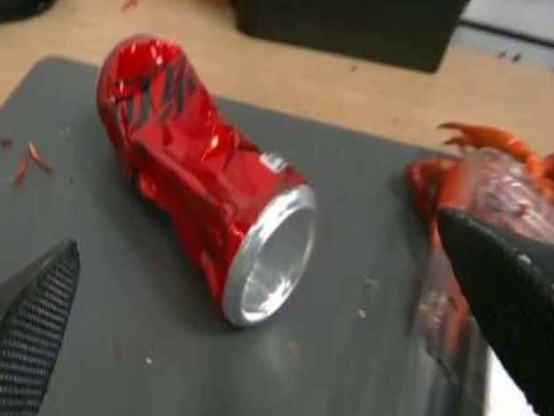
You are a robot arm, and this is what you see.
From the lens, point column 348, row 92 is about 16.0 in away.
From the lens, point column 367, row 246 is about 10.3 in away.
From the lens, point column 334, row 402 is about 7.4 in away.
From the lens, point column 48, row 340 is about 3.7 in away.
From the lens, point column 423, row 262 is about 10.4 in away.
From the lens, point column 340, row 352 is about 8.1 in away.
